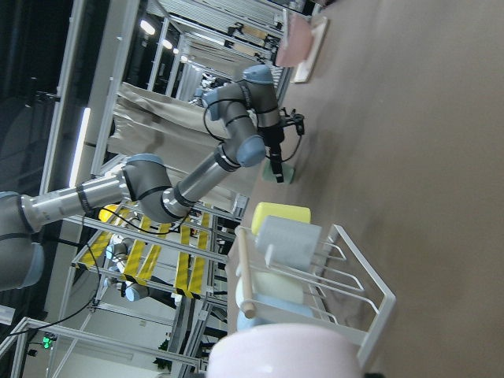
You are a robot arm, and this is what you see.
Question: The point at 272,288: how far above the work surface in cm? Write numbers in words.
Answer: Thirteen centimetres.

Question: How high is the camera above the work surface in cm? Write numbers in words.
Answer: Twenty-seven centimetres.

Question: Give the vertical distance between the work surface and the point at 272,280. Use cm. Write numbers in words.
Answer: Thirteen centimetres.

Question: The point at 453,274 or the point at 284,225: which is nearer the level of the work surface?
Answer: The point at 453,274.

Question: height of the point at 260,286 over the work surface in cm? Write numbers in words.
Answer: Fourteen centimetres.

